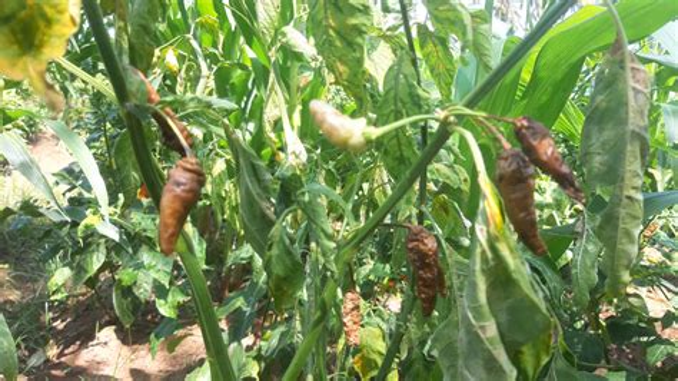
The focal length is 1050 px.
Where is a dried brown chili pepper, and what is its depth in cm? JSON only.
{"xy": [519, 196], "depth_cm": 42.6}
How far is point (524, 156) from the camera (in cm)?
42.5
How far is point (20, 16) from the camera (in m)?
0.391
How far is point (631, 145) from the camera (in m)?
0.440
